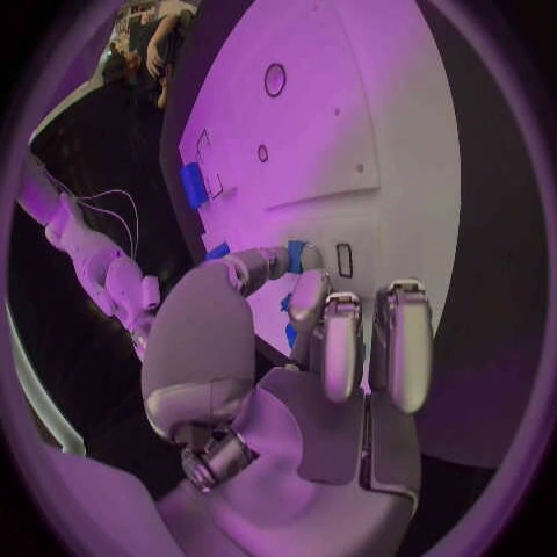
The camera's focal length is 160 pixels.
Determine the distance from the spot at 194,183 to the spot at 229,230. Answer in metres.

0.09 metres.

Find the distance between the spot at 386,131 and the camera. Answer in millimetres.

65 millimetres.

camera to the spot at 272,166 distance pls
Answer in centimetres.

12 centimetres.

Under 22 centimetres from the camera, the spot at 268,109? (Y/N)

Y.

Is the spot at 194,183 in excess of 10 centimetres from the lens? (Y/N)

Y.

